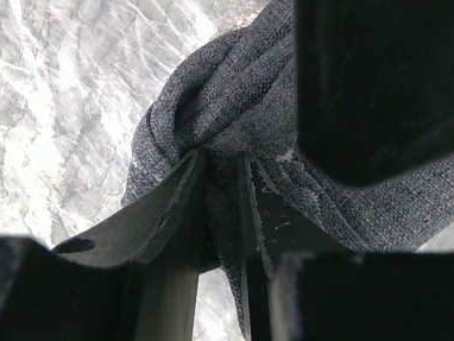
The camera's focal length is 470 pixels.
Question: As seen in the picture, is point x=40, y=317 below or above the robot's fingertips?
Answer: below

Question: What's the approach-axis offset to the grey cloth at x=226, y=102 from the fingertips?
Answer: around 0.8 centimeters

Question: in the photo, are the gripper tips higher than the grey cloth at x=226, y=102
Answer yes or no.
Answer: no

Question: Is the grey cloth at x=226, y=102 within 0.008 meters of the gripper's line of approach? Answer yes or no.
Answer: no

